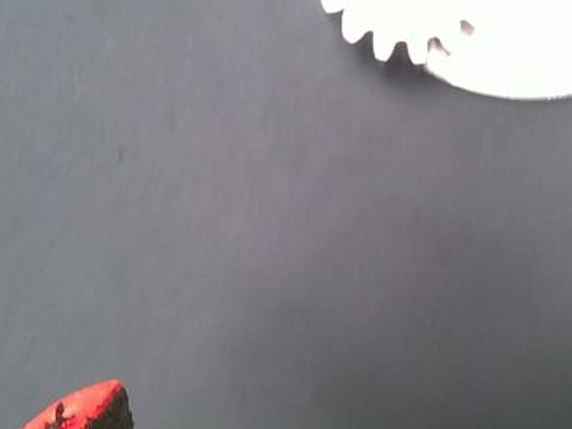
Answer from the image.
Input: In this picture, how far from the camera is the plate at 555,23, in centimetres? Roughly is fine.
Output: About 18 centimetres.
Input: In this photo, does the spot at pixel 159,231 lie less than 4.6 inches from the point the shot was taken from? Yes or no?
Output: No.
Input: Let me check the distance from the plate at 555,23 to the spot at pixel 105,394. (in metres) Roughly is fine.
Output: About 0.16 metres.
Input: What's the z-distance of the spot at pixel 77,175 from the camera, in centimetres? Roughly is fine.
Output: About 22 centimetres.
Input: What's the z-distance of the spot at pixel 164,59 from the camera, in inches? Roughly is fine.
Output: About 8 inches.
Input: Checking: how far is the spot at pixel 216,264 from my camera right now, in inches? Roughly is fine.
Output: About 9 inches.
